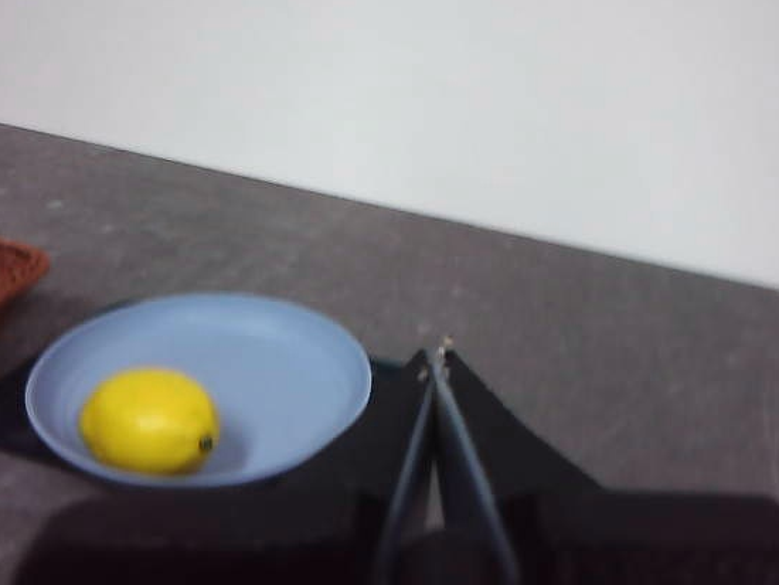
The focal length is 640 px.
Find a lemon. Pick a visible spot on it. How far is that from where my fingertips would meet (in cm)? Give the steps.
Where the fingertips would meet: at (439, 396), depth ≈ 12.3 cm
Lemon: at (149, 422), depth ≈ 32.3 cm
Forward = object depth − fingertip depth = 32.3 − 12.3 = 20.0 cm
Right of the fingertips ≈ -14.5 cm
Down from the fingertips ≈ 6.1 cm
Distance = √(forward² + right² + down²) = √(20.0² + (-14.5)² + 6.1²) = 25.4 cm
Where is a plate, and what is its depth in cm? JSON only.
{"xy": [309, 359], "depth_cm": 46.1}
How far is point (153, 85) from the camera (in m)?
0.825
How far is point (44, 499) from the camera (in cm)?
33.6
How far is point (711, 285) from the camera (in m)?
0.740
